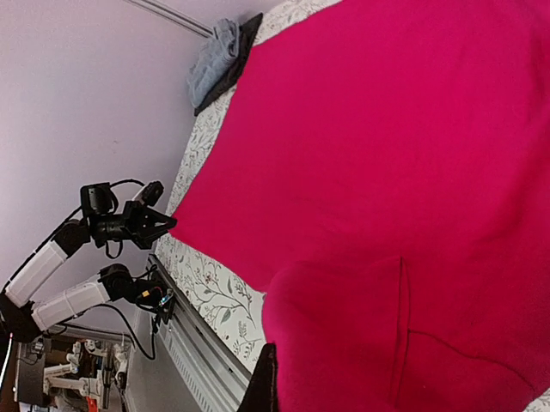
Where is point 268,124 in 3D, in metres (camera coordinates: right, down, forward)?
(-0.013, -0.126, 0.454)

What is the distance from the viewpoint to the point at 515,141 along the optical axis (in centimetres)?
16.7

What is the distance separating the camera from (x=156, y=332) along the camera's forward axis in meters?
0.63

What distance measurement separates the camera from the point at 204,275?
0.50 metres

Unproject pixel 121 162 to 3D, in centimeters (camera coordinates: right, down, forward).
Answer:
(-44.3, -12.0, 75.4)

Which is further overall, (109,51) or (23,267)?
(109,51)

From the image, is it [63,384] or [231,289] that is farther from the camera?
[63,384]

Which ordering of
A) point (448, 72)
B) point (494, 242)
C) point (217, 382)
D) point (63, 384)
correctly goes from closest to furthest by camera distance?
point (494, 242) → point (448, 72) → point (217, 382) → point (63, 384)

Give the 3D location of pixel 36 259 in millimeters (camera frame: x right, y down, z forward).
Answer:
(-503, 116, 463)

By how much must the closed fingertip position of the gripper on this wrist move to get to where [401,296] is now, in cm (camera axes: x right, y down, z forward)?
(9.9, 2.2, 12.0)

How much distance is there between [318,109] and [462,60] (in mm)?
196

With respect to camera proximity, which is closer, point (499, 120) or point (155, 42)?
point (499, 120)

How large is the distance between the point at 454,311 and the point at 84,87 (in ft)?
3.02

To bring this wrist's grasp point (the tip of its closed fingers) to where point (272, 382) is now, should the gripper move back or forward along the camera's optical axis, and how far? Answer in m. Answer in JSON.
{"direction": "back", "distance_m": 0.025}

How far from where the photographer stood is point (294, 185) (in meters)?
0.36

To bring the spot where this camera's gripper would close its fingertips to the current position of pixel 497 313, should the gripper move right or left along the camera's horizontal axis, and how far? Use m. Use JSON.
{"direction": "right", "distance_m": 0.148}

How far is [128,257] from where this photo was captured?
0.80m

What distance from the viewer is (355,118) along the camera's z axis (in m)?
0.31

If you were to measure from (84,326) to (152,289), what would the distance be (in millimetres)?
383

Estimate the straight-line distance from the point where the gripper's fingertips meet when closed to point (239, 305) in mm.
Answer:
312

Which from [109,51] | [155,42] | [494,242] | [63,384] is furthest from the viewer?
[63,384]

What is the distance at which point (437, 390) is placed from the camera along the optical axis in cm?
15.9

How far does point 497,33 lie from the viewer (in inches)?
7.31

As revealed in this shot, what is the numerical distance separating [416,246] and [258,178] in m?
0.27

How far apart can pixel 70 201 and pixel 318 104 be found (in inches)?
28.16

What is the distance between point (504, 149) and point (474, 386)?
0.567ft

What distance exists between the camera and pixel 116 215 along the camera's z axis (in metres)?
0.55
